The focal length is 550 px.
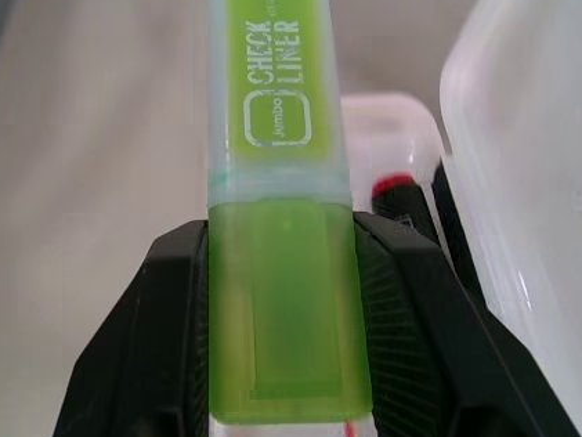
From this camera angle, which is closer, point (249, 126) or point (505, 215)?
point (249, 126)

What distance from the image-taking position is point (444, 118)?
0.752 feet

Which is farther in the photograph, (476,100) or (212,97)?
(476,100)

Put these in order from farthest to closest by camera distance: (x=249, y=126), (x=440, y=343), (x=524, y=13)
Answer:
(x=524, y=13) → (x=249, y=126) → (x=440, y=343)

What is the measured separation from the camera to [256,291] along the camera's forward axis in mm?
87

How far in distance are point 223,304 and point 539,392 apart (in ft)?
0.145

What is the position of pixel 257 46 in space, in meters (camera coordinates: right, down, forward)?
(-0.006, -0.033, 0.102)

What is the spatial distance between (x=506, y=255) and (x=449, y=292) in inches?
5.61

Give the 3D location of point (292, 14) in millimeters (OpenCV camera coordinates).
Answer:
(0, -40, 106)

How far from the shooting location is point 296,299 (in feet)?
0.284

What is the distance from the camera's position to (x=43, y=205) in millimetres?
220

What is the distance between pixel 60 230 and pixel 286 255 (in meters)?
0.157

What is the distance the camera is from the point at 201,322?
0.072m

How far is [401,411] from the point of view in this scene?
0.073m

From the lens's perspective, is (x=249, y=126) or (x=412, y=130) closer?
(x=249, y=126)

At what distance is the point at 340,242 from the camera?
91 mm

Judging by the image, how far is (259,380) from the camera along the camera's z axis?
3.27 inches

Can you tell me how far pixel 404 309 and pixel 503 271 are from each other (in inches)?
5.73

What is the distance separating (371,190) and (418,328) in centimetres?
16.5

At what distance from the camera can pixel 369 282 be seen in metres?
0.085

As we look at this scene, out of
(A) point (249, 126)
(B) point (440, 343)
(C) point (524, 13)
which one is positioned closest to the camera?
(B) point (440, 343)

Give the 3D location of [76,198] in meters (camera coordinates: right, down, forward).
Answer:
(-0.090, -0.008, 0.222)
